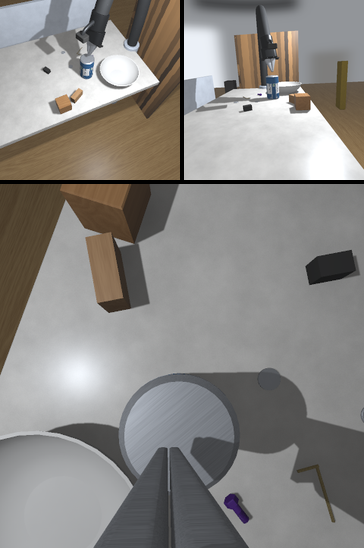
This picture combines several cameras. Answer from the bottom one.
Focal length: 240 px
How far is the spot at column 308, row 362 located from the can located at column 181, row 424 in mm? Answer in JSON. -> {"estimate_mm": 184}
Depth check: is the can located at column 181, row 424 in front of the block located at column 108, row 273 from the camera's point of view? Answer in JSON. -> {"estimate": true}
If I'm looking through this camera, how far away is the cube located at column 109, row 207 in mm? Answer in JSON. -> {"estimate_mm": 201}
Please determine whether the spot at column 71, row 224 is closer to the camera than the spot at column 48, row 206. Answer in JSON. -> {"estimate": true}
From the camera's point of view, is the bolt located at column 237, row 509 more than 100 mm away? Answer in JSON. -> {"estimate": true}
